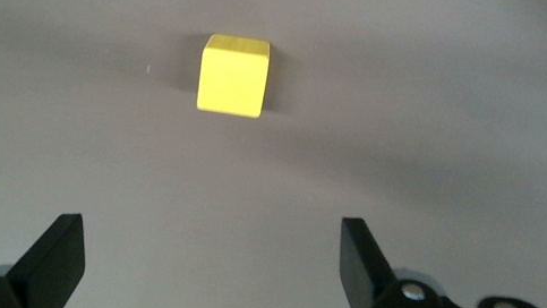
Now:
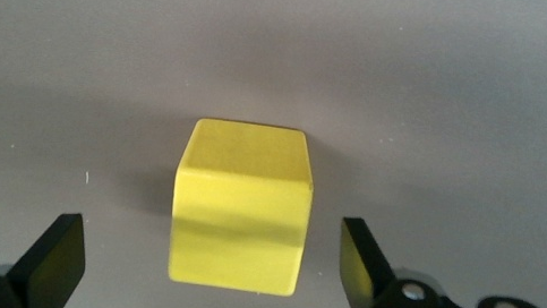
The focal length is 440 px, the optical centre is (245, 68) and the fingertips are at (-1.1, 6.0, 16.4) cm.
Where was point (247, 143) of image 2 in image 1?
[237, 42]
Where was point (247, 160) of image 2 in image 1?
[237, 47]
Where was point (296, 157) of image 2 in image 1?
[263, 48]
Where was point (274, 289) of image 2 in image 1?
[250, 113]
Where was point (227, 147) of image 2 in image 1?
[227, 43]
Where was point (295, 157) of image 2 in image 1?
[262, 48]
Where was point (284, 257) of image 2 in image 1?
[255, 95]
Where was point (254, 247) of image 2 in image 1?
[240, 90]
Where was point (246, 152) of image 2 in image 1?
[237, 45]
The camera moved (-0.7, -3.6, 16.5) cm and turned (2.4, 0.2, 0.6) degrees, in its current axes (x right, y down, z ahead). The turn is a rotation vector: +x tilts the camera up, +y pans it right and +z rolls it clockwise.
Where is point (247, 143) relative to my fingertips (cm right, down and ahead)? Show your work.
Match in image 1: (237, 42)
Lens distortion: small
Without the rotation = (237, 42) rotated by (-2.4, -0.2, -0.6) degrees = (235, 61)
Shift in y = 61 - 143 = -82 px
Pixels from centre = 61 - 68 = -7 px
Depth = (focal length * move down - pixels from centre * move ahead) / shift = (440 * (-3.6) - (-7) * 16.5) / (-82) = (-1584 - (-115.5)) / (-82) = -1468.5 / (-82) = 17.9 cm
Right of the camera = (x - centre x) * depth / focal length = (247 - 245) * 17.9 / 440 = 0.1 cm
Down from the camera = (y - centre y) * depth / focal length = (143 - 68) * 17.9 / 440 = 3.1 cm
Offset = (right, down, depth) - fingertips = (0.1, 3.1, 17.9) - (-1.1, 6.0, 16.4) = (1.2, -2.9, 1.5) cm
Between the fingers? no
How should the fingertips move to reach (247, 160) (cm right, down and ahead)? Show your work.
Match in image 1: (237, 47)
Lens distortion: small
Without the rotation = (237, 47) rotated by (-2.4, -0.2, -0.6) degrees = (235, 66)
Shift in y = 66 - 160 = -94 px
Pixels from centre = 66 - 68 = -2 px
Depth = (focal length * move down - pixels from centre * move ahead) / shift = (440 * (-3.6) - (-2) * 16.5) / (-94) = (-1584 - (-33)) / (-94) = -1551 / (-94) = 16.5 cm
Right of the camera = (x - centre x) * depth / focal length = (247 - 245) * 16.5 / 440 = 0.1 cm
Down from the camera = (y - centre y) * depth / focal length = (160 - 68) * 16.5 / 440 = 3.5 cm
Offset = (right, down, depth) - fingertips = (0.1, 3.5, 16.5) - (-1.1, 6.0, 16.4) = (1.2, -2.5, 0.1) cm
Between the fingers? no
